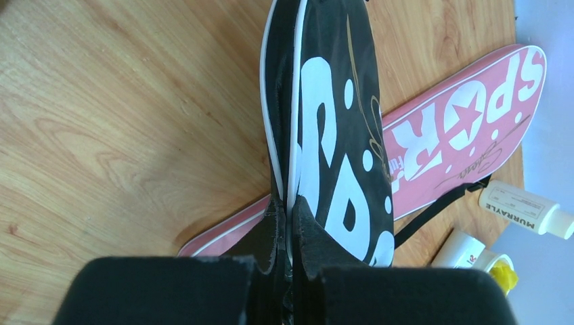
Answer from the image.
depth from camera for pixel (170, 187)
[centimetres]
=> About 26.7 centimetres
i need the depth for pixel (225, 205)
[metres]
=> About 0.304 metres
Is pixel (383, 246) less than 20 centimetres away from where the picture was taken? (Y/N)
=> N
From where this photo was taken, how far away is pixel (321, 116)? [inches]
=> About 6.9 inches
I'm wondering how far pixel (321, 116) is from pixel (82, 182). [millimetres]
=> About 194 millimetres
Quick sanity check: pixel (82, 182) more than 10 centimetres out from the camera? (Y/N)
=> Y
